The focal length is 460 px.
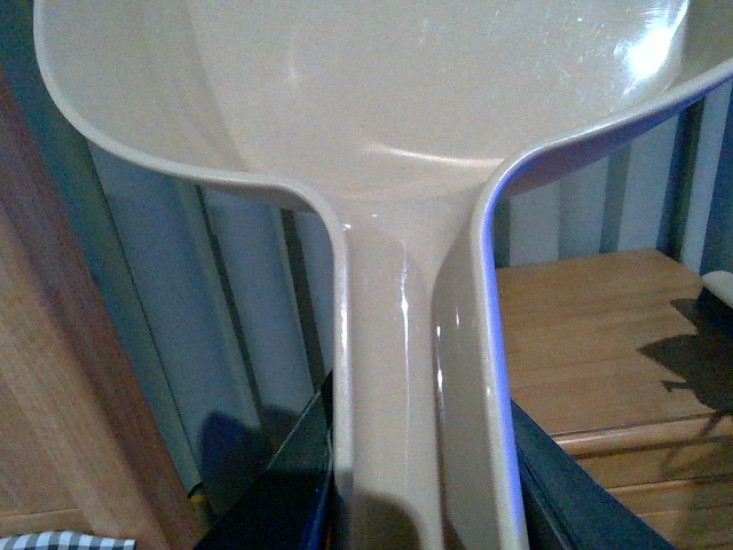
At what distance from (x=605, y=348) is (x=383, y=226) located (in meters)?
0.562

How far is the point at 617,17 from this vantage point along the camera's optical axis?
152 millimetres

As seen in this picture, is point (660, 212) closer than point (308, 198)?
No

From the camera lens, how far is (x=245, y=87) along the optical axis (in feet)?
0.589

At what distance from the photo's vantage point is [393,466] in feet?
0.264

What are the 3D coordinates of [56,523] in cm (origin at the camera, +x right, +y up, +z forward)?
(-25.1, -19.6, 36.7)

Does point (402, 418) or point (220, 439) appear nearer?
point (402, 418)

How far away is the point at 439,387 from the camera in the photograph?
0.286 ft

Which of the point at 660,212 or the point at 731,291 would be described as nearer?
the point at 731,291

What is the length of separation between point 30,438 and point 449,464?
0.384 meters

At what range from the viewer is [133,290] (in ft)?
2.534

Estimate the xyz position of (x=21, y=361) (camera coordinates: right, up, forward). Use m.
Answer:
(-0.239, -0.055, 0.313)

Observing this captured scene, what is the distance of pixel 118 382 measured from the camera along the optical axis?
373 mm

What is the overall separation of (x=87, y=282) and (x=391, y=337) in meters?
0.341

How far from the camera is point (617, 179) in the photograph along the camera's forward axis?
76.9 centimetres

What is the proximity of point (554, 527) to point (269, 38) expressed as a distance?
186 millimetres

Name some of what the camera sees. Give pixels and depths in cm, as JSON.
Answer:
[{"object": "table", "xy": [585, 332], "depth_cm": 60.8}, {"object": "pale dustpan", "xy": [379, 103], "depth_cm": 16.8}]

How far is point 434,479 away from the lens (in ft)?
0.269
